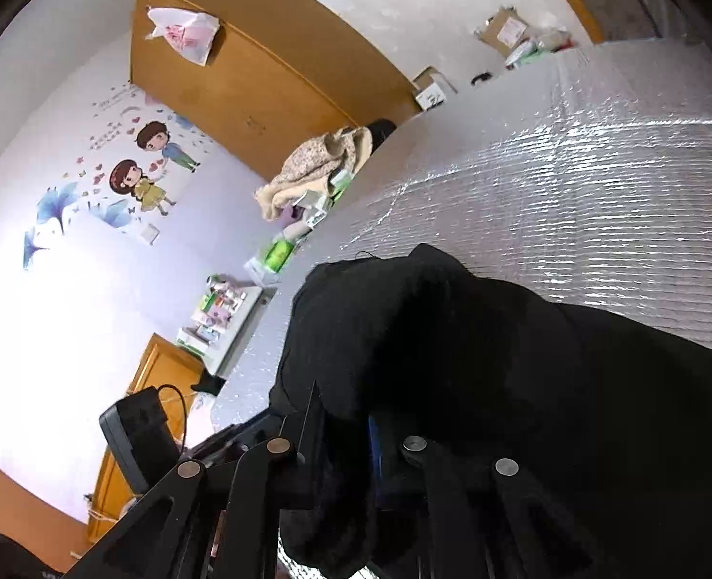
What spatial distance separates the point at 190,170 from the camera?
4.570 ft

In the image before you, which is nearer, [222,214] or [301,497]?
[301,497]

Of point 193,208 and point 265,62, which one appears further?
point 193,208

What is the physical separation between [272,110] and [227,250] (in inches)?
32.97

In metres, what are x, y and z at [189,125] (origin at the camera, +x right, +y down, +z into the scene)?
(-0.978, -1.003, 1.363)

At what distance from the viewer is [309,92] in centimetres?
87.6

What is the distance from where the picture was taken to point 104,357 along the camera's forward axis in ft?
3.418

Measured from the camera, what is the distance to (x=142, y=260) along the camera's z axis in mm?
1225

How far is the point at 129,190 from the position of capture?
3.829ft

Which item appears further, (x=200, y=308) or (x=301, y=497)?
(x=200, y=308)

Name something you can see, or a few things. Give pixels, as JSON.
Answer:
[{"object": "cable", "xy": [185, 413]}, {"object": "mat", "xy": [591, 197]}, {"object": "garment", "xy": [446, 339]}]

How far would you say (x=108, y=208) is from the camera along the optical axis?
1.095 metres

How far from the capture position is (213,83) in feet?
2.880

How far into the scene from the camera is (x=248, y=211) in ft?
5.325

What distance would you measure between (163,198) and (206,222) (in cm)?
29.5

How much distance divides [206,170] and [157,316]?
0.861 m

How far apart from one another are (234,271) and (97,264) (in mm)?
787

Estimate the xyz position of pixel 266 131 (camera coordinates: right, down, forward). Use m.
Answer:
(-0.375, -0.678, 1.095)
